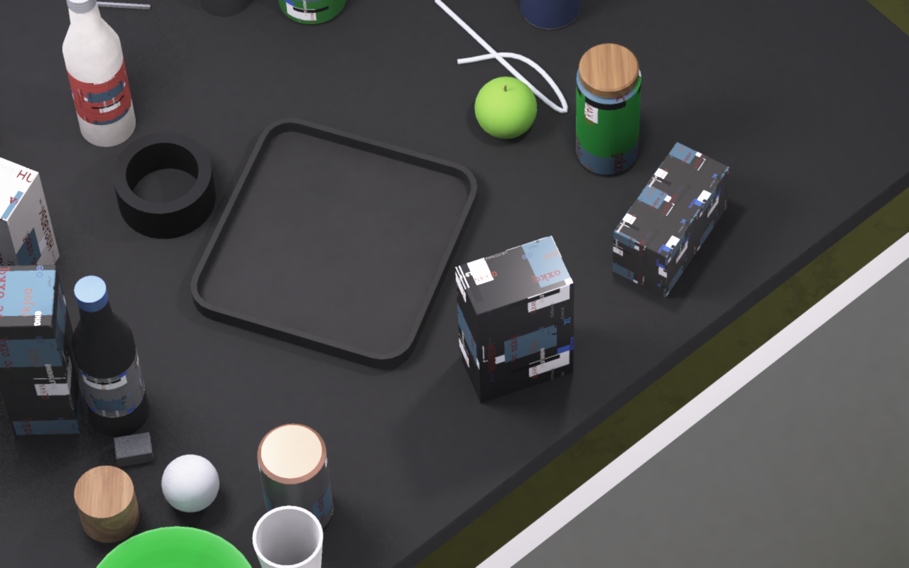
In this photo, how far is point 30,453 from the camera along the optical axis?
10.162ft

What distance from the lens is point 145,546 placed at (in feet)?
9.904

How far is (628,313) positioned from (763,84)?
324 millimetres

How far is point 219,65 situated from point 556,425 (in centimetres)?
57.7

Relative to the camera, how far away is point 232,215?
323.6 cm

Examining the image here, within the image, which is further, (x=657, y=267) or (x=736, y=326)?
(x=736, y=326)

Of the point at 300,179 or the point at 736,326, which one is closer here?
the point at 300,179

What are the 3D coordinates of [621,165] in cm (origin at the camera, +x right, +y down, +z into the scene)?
(17.5, -12.4, 324.2)

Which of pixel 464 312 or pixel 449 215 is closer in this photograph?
pixel 464 312

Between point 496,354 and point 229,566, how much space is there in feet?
1.093

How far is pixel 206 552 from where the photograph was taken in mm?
3016

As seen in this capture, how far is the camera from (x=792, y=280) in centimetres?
396.5

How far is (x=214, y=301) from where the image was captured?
3.184 metres

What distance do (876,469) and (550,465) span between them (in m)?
0.669

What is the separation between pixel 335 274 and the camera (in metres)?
3.197

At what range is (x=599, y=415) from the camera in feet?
10.215

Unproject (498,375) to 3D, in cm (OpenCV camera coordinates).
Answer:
(4.3, 9.1, 307.8)
